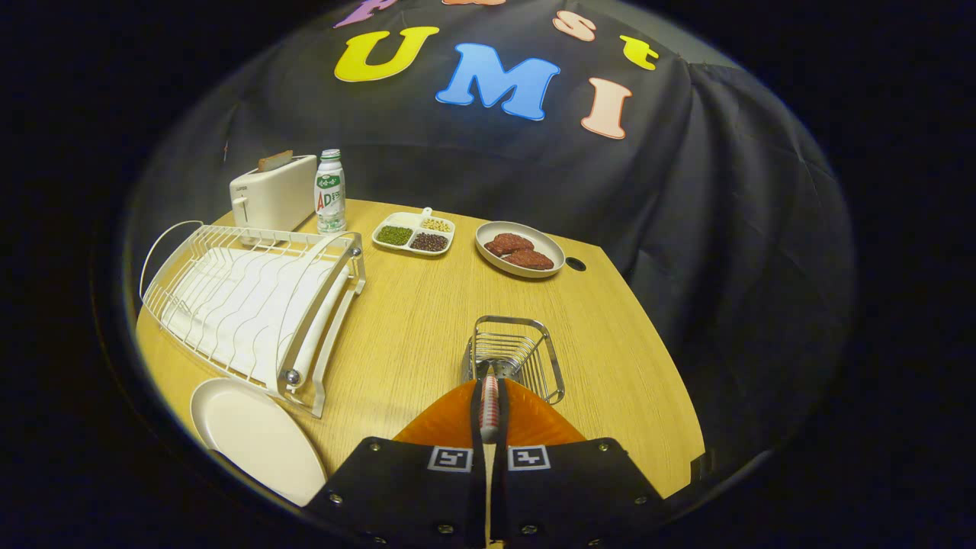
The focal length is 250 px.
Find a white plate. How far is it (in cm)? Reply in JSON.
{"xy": [492, 227], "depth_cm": 56.8}
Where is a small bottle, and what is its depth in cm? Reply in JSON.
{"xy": [330, 178], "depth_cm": 33.0}
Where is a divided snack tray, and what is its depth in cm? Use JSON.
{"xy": [405, 219], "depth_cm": 51.7}
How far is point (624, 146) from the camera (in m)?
0.653
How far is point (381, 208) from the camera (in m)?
0.565
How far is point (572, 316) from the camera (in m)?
0.405
